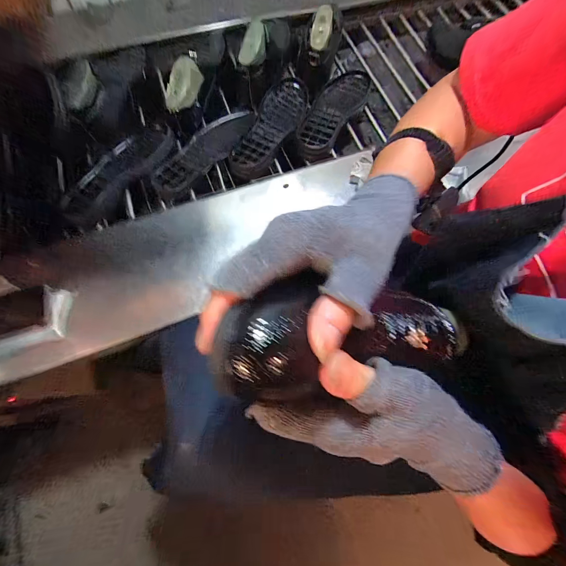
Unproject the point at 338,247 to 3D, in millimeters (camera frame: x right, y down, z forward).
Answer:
(36, -23, 176)

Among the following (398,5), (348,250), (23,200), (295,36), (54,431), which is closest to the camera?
(348,250)

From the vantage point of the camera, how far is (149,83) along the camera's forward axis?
2.222 feet

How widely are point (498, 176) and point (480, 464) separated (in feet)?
0.90

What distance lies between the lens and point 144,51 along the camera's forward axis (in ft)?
2.16

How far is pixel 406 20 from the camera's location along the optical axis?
78.6cm

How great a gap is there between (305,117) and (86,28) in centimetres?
63.8

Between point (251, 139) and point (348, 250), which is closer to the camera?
point (348, 250)

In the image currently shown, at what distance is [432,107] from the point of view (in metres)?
0.31

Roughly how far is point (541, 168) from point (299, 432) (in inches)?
13.01

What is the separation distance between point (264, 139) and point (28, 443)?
43.37 inches

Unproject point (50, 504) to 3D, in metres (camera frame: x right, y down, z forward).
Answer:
(-0.749, 0.713, 0.879)

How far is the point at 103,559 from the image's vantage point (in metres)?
0.91

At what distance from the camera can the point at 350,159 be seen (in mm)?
560

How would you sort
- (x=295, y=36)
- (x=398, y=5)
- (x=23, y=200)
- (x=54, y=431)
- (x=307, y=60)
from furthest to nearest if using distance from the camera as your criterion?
(x=54, y=431) > (x=398, y=5) > (x=295, y=36) > (x=307, y=60) > (x=23, y=200)

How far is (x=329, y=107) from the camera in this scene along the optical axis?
637 mm

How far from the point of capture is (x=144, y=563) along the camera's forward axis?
0.95 m

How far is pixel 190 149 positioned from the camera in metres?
0.60

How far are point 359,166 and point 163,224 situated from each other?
39.9 centimetres

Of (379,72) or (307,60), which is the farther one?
(379,72)

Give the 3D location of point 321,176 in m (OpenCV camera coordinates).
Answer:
(0.080, -0.220, 0.562)

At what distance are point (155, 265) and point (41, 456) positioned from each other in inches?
33.77

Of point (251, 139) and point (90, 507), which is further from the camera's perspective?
point (90, 507)
